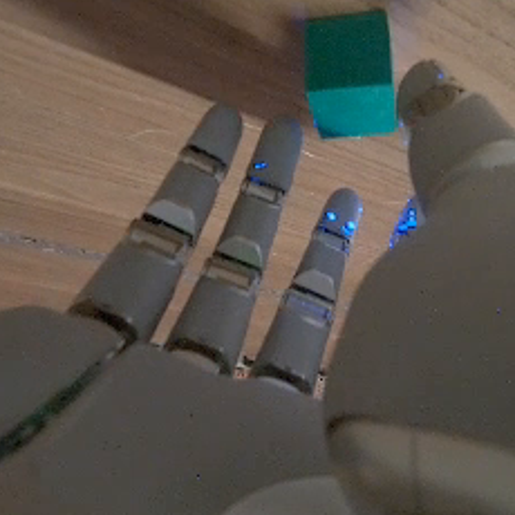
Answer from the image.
**I'm about to grab the small green cube. How wide is it? Tell me briefly.**
0.026 m, roughly.

